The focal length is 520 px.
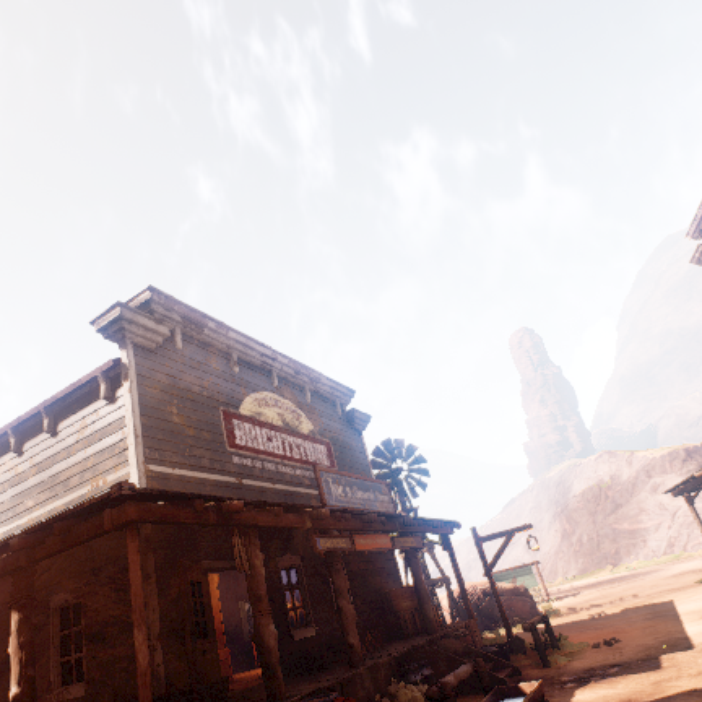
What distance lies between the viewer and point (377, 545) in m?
11.1

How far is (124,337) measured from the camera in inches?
387

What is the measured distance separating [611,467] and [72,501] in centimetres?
6375

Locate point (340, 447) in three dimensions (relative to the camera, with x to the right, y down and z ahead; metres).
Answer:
(-0.40, 3.15, 16.20)

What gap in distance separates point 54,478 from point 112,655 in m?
3.72

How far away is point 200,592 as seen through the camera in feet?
28.4

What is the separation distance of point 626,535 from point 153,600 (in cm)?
5427

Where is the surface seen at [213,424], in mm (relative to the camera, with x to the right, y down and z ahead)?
(-3052, 1681, 11115)

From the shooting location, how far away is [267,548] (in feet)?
35.5

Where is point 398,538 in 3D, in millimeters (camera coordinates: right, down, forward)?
(1105, 4572, 12184)

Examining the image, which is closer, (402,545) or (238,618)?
(402,545)

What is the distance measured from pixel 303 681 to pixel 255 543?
9.55 feet

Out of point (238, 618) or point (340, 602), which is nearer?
point (340, 602)

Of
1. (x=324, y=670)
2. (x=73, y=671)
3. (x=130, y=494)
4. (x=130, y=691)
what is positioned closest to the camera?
(x=130, y=494)

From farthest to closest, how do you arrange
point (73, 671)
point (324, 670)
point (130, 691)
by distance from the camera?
point (324, 670) → point (73, 671) → point (130, 691)

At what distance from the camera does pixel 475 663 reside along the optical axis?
728cm

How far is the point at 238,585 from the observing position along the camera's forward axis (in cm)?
1844

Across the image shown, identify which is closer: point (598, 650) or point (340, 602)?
point (340, 602)

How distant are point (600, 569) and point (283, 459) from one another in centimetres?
4820

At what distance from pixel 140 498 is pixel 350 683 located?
16.0 feet

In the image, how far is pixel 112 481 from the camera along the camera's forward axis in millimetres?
8872

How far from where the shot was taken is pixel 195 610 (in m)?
8.37

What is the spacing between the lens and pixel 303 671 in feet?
32.8
